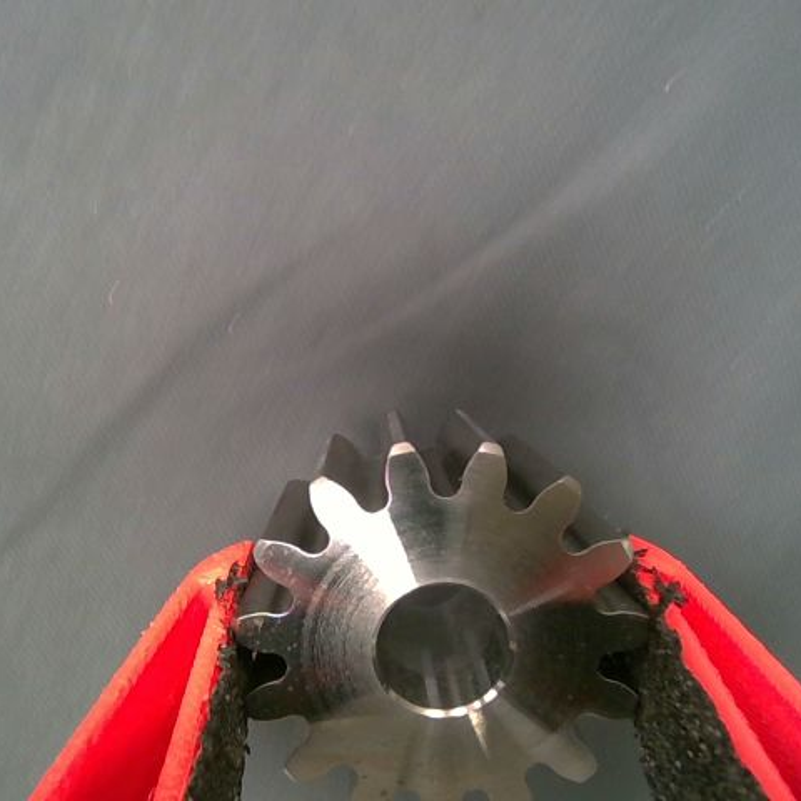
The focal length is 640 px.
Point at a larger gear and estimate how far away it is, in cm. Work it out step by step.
Location: (446, 626)
Opposite edges: (247, 612), (632, 603)
Size in the image = √((632 - 247)² + (612 - 603)²) = 385 px
True size ≈ 4.6 cm
Depth = focal length × true size / size in the image = 640 × 4.6 / 385 = 7.6 cm
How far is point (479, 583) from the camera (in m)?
0.073
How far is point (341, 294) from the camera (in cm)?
12.2
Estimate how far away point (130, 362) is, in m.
0.121
